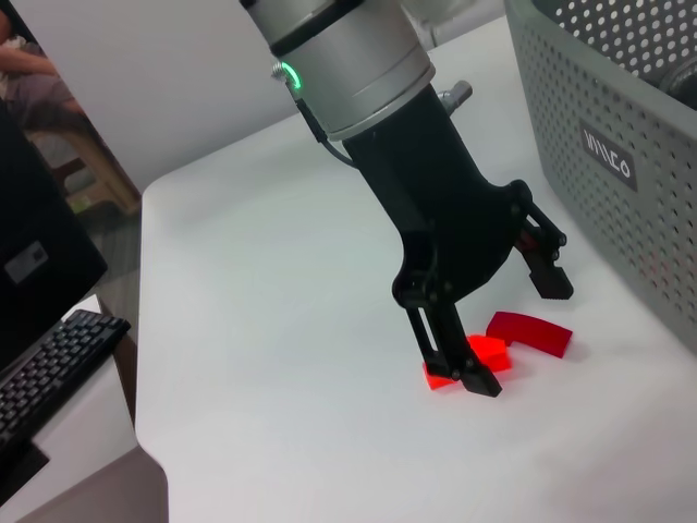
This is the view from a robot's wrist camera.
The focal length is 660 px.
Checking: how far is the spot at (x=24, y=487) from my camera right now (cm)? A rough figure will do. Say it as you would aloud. seventy-eight centimetres
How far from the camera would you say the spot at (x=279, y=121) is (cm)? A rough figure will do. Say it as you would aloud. seventy-eight centimetres
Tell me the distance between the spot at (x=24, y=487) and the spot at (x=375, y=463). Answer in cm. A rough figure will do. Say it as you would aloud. fifty-eight centimetres
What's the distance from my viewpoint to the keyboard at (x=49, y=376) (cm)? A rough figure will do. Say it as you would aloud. eighty-nine centimetres
